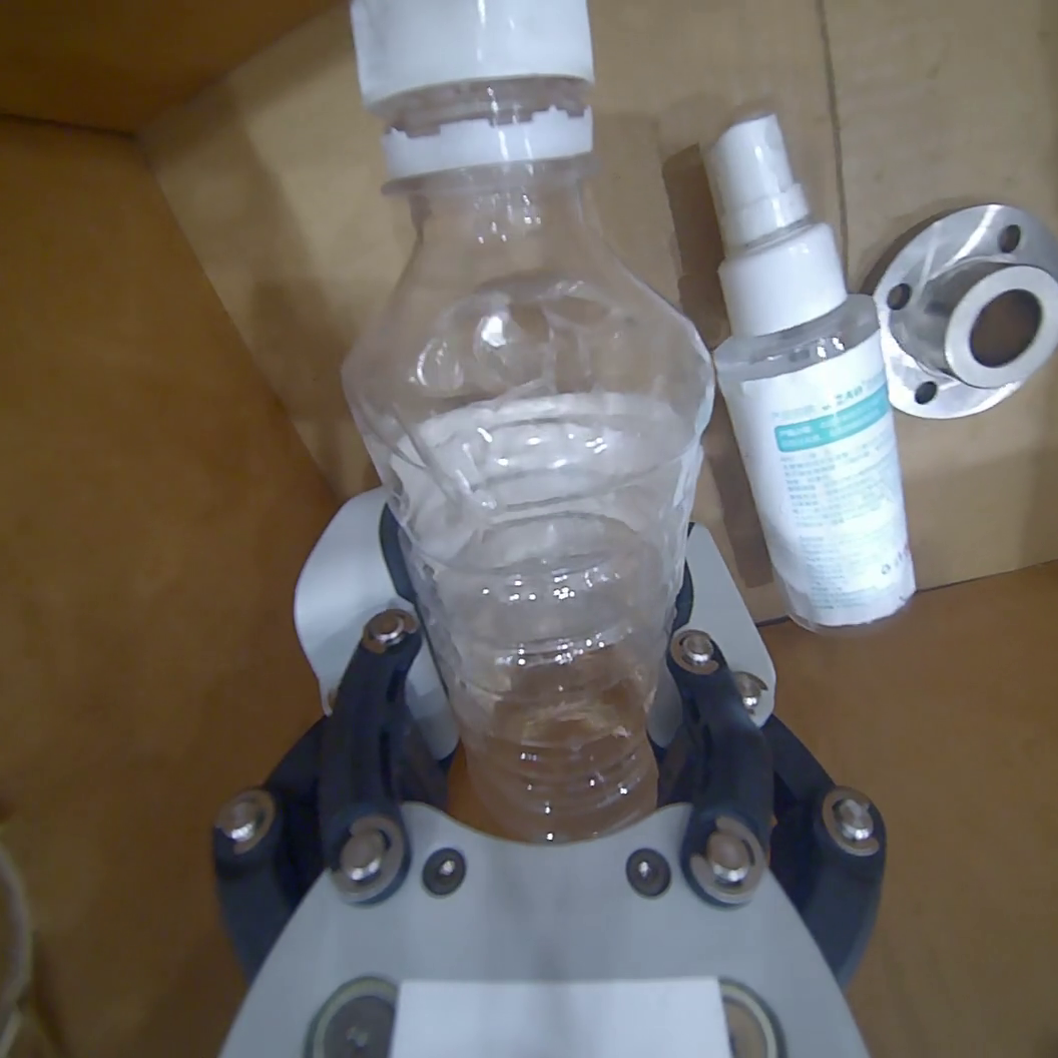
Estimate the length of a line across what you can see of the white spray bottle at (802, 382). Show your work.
Real size ≈ 12.6 cm
Opposite edges: (762, 117), (839, 628)
Size in pixels = √((839 - 762)² + (628 - 117)²) = 517 px
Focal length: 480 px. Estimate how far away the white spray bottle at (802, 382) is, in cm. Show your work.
Depth = focal length · real size / size in pixels = 480 · 12.6 / 517 = 11.7 cm
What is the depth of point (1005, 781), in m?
0.11
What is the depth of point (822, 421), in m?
0.11
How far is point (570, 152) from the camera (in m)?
0.07
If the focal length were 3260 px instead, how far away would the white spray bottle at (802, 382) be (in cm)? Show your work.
Depth = focal length · real size / size in pixels = 3260 · 12.6 / 517 = 79.5 cm
